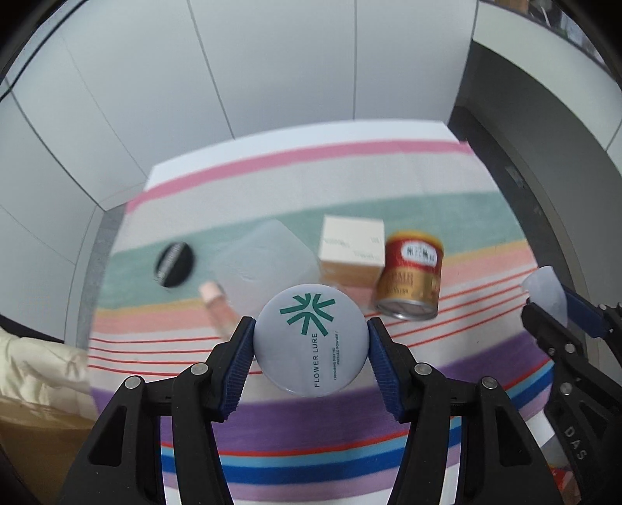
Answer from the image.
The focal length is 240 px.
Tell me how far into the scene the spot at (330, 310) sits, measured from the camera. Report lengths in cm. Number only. 11.1
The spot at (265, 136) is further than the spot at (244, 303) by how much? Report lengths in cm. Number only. 14.1
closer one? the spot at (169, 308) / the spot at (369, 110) spot at (169, 308)
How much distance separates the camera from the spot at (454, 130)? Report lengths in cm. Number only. 99.5
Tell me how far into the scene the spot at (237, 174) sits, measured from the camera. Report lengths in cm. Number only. 30.1
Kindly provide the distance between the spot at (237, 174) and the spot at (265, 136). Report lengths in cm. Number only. 9.1
